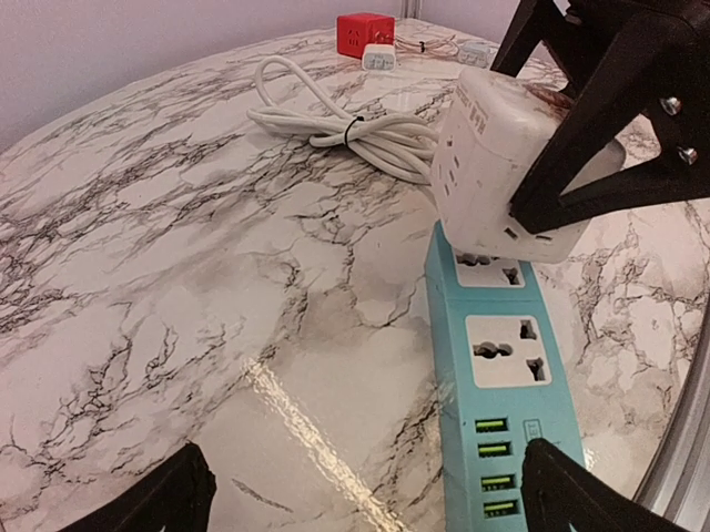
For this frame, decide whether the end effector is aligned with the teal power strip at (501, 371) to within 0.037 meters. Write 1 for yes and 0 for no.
0
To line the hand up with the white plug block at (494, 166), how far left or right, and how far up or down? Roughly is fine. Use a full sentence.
You point straight at the white plug block at (494, 166) after moving 0.04 meters to the right and 0.07 meters up.
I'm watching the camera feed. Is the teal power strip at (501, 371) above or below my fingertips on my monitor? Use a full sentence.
The teal power strip at (501, 371) appears above the fingertips in the camera image.
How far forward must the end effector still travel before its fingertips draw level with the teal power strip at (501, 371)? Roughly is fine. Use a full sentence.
Only counting the approach direction, the teal power strip at (501, 371) is forward of the fingertip plane by 0.05 meters.
